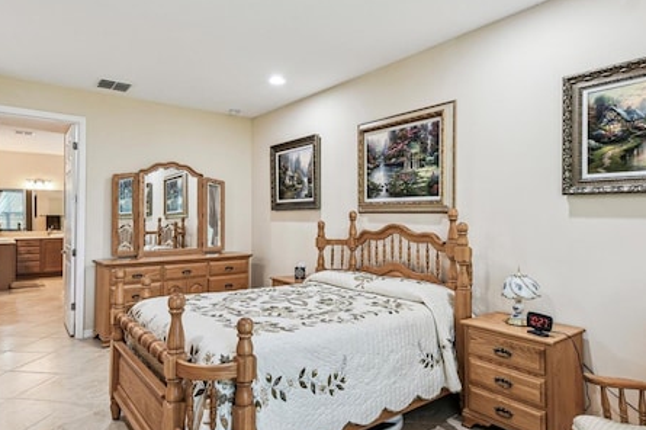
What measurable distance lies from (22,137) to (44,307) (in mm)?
3265

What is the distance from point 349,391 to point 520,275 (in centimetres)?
137

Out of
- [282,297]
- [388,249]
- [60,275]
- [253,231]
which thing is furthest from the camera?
[60,275]

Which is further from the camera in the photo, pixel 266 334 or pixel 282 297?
pixel 282 297

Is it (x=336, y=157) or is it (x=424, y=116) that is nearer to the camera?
(x=424, y=116)

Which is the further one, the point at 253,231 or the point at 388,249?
the point at 253,231

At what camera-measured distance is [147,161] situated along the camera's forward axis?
203 inches

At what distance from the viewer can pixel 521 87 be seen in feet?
9.70

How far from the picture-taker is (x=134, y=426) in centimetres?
234

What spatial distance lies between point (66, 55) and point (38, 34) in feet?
1.44

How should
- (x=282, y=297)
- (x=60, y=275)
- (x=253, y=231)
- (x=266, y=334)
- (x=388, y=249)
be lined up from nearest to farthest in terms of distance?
1. (x=266, y=334)
2. (x=282, y=297)
3. (x=388, y=249)
4. (x=253, y=231)
5. (x=60, y=275)

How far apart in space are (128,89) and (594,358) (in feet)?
16.4

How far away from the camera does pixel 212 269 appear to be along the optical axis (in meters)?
5.04

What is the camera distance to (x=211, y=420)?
178 centimetres

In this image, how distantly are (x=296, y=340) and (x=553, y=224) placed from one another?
6.21 feet

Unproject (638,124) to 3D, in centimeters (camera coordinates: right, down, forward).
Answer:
(181, -52, 240)

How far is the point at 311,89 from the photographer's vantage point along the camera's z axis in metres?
4.68

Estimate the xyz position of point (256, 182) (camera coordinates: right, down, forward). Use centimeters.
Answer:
(-96, -46, 592)

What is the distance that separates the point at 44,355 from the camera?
13.4 ft

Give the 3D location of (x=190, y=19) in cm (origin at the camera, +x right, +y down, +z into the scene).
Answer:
(-98, -144, 306)

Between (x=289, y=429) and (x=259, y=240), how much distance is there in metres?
3.94

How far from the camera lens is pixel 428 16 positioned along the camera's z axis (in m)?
3.02

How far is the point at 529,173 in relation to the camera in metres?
2.91
